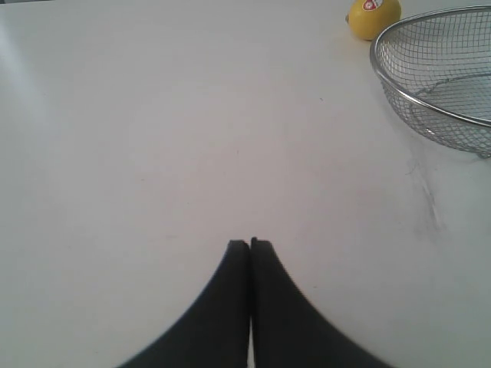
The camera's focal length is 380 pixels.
Lateral offset direction of the lemon relative to the TCP: left or right?
Right, that's it.
does the gripper need to shift left to line up with the basket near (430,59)
(yes/no)
no
Please report the up or down distance, in the wrist camera image, between the gripper's pointing line and the lemon. Answer in cm.
Should be 8.0 centimeters up.
Would the lemon remain out ahead of the end effector after it moves 88 centimeters forward? (yes/no)
no
Please report the distance between the lens and the basket. Answer in cm.
39.4 centimeters, roughly.
In the gripper's own coordinates, how far up or down is the basket from its approach axis? Answer in cm.
About 3.8 centimeters up.
